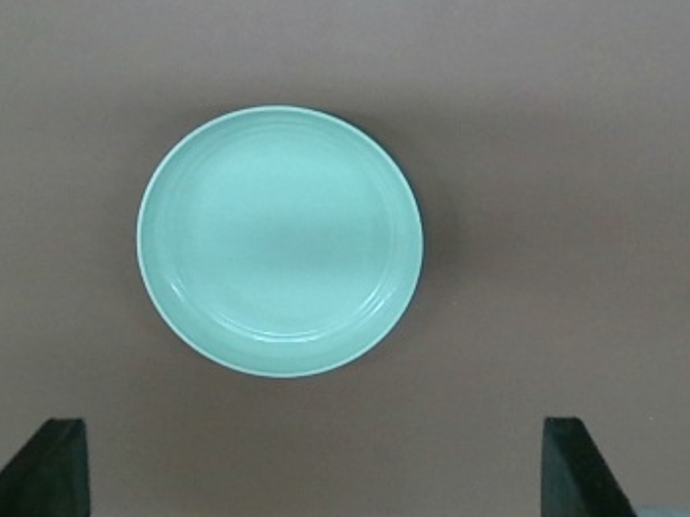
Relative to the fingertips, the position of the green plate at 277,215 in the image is higher.
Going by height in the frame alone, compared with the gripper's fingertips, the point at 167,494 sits lower.
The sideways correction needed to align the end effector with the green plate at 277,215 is 5.3 cm left.
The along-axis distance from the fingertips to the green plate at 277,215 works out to 38.4 cm.
